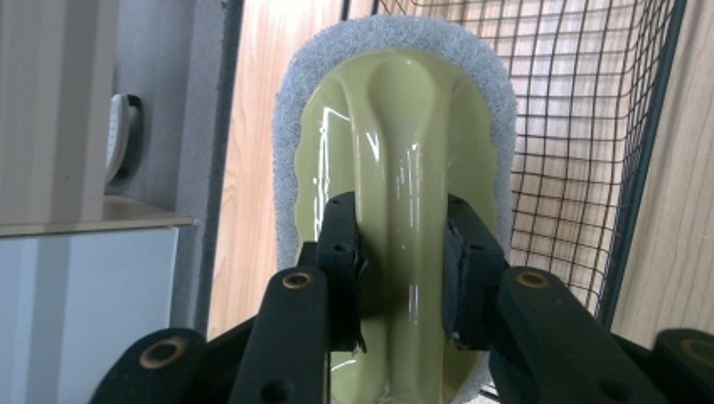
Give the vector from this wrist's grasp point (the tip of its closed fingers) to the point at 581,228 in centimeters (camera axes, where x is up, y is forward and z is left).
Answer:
(-0.9, 11.4, -13.1)

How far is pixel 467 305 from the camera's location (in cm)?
7.9

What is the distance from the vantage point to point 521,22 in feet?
0.80

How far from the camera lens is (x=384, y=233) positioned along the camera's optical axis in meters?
0.09

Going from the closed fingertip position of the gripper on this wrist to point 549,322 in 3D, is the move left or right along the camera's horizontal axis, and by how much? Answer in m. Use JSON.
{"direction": "right", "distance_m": 0.022}

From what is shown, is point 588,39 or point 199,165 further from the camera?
point 199,165

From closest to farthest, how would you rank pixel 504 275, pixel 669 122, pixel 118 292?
pixel 504 275, pixel 669 122, pixel 118 292

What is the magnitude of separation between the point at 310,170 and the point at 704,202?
22.2cm

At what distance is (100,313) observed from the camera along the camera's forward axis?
3.847 ft

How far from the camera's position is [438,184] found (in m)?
0.09

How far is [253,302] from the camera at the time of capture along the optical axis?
0.39 metres

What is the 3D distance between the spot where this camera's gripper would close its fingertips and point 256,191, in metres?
0.29

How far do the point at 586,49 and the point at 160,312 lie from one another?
151.0 cm

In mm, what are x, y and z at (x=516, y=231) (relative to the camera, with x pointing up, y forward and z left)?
(-20, 248, -108)

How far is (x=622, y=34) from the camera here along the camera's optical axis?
21.5 cm

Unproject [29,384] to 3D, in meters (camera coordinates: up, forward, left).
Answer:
(-0.527, 1.053, 0.948)

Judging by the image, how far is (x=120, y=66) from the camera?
1.73 metres

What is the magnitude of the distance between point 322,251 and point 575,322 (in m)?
0.05

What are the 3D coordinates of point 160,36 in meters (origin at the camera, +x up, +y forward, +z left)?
(0.706, 1.541, 0.835)

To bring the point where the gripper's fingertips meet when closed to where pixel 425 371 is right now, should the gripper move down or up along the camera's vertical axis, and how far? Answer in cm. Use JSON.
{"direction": "down", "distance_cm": 3.3}

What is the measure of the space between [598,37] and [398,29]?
7.38 inches

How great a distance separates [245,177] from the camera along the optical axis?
1.293 feet

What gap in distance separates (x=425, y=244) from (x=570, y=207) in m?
0.19

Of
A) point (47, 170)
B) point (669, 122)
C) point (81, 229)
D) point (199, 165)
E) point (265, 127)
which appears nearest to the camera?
point (669, 122)

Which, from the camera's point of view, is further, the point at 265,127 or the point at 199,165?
the point at 199,165
